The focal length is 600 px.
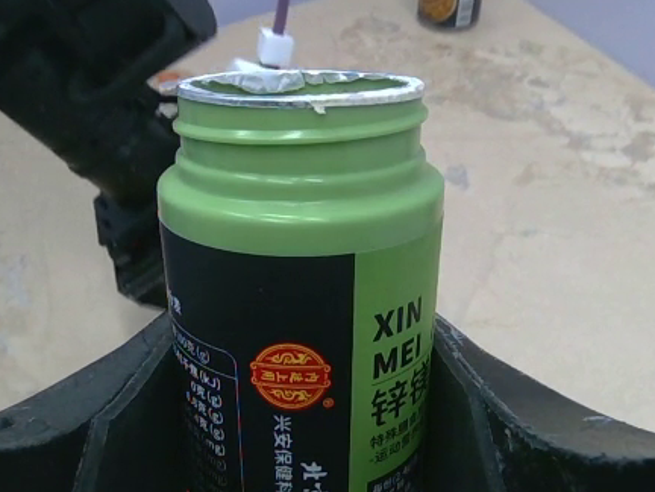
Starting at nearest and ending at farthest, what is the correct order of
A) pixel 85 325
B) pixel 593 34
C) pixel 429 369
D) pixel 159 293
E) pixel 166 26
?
pixel 429 369 < pixel 166 26 < pixel 159 293 < pixel 85 325 < pixel 593 34

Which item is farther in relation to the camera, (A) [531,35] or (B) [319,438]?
(A) [531,35]

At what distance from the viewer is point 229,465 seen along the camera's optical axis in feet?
0.328

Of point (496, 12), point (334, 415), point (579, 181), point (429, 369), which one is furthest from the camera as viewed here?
point (496, 12)

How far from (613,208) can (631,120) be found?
4.93 inches

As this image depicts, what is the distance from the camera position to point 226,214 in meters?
0.085

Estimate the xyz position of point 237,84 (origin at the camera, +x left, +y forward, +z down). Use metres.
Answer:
(0.014, 0.093, -0.025)

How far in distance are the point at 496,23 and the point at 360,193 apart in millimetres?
686

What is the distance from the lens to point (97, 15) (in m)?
0.264

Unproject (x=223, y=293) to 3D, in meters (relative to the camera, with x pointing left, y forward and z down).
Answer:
(0.016, 0.090, 0.007)

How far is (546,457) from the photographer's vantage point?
6.3 centimetres

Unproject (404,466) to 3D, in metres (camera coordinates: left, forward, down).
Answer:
(-0.014, 0.107, 0.039)

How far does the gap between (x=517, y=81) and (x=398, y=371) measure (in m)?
0.588

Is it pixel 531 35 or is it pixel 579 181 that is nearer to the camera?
pixel 579 181

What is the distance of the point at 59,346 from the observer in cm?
43.8

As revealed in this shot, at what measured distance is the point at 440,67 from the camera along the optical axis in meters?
0.642

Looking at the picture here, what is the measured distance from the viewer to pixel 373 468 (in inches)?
3.98

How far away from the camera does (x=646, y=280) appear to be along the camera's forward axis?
1.500 ft

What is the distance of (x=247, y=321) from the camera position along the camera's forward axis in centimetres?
9.0

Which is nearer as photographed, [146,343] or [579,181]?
[146,343]
